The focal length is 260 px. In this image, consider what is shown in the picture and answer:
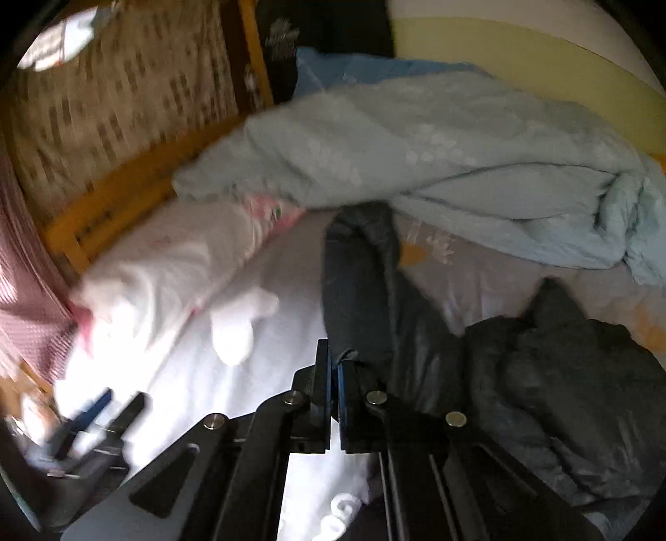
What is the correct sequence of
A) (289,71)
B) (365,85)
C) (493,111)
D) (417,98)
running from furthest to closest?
(289,71) → (365,85) → (417,98) → (493,111)

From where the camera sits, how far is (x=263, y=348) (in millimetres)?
312

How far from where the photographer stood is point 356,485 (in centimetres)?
17.8

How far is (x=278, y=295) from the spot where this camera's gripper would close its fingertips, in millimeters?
271

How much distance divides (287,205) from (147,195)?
44.3cm

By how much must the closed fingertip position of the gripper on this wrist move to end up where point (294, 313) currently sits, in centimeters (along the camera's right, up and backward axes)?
(-5.4, -0.9, -22.4)

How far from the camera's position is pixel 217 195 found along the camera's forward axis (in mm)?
565

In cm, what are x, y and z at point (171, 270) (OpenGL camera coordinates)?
(-26.4, 1.7, -36.1)

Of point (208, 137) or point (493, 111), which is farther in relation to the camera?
point (208, 137)

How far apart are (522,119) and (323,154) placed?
418 millimetres

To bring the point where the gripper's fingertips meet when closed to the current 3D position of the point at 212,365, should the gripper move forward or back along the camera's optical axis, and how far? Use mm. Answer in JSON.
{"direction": "forward", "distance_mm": 170}

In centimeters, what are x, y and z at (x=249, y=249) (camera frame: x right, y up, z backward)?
(-16.0, 6.1, -47.5)

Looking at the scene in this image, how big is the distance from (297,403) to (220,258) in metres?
0.410

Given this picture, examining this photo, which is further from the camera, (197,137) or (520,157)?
(197,137)

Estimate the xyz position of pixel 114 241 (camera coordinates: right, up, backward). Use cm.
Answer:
(-58.7, 10.6, -49.6)

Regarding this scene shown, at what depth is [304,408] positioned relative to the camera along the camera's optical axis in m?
0.075

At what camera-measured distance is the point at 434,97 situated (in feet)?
1.320

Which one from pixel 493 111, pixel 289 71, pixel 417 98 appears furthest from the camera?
pixel 289 71

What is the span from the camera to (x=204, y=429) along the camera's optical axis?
5.8 centimetres

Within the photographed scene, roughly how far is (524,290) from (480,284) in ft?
0.263

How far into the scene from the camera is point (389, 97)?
17.20 inches

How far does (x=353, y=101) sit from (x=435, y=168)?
0.798 feet

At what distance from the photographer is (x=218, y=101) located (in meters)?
0.685

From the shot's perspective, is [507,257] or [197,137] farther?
[197,137]

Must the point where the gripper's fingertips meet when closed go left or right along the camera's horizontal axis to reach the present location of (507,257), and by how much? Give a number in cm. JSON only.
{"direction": "right", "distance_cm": 30.7}

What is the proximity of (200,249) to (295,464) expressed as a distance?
36.7 cm

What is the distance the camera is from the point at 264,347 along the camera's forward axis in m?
0.313
